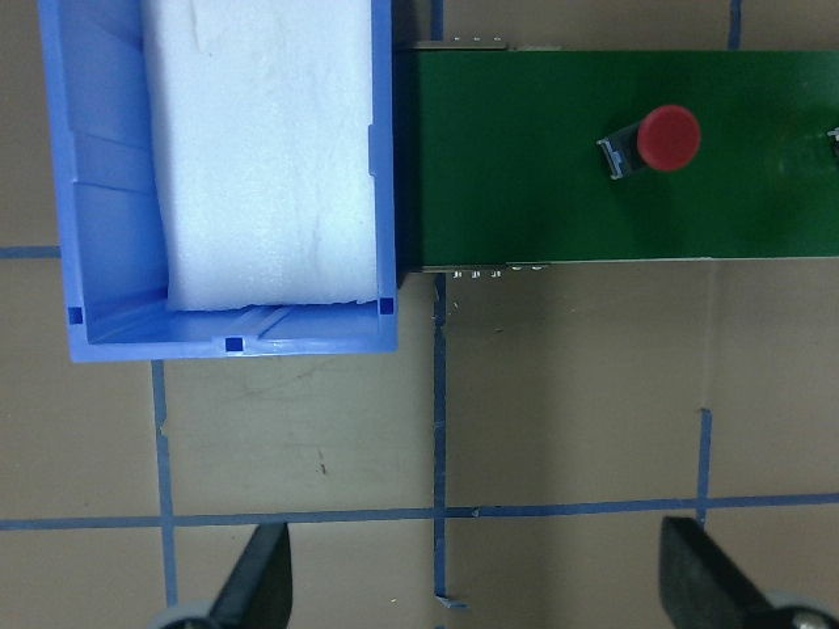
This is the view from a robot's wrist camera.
### In image terms, is the white foam left of the end effector? (yes/no)
Yes

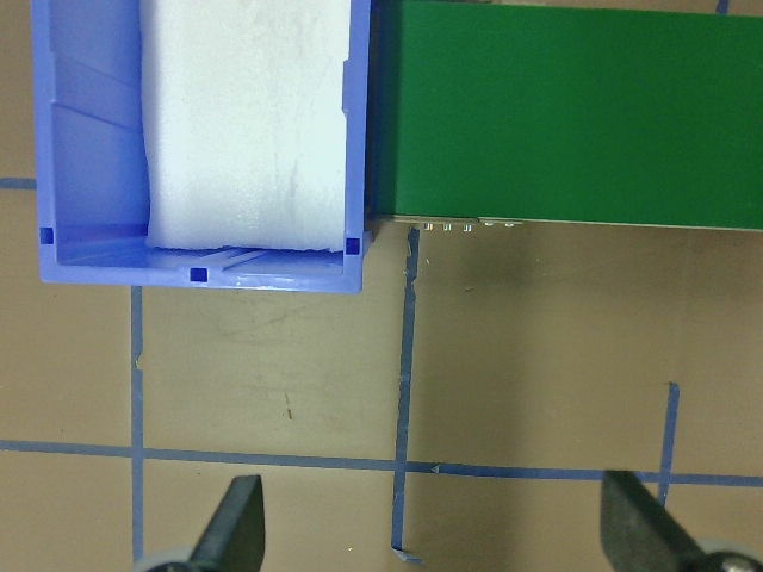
### In image terms, is the white foam left of the end effector? (yes/no)
Yes

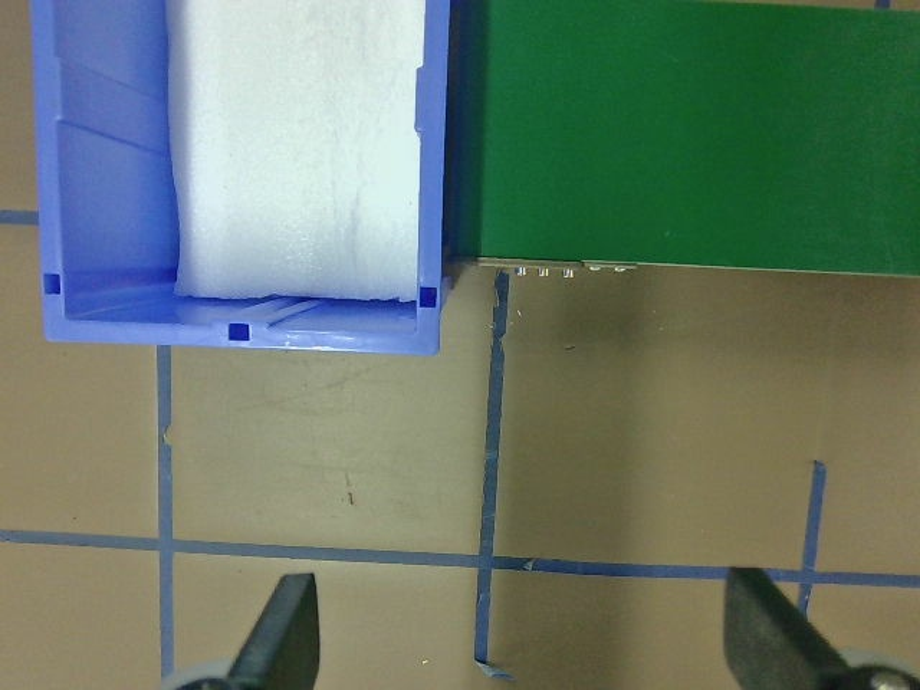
### In image terms, is the white foam left of the end effector? (yes/no)
Yes

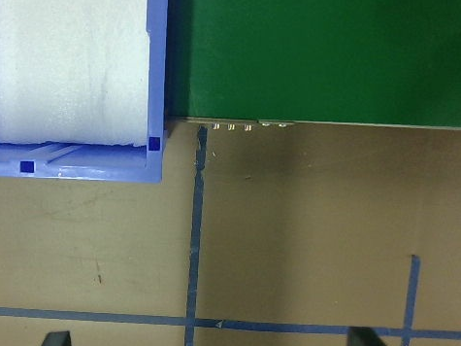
### In image terms, is the white foam left of the end effector? (yes/no)
Yes

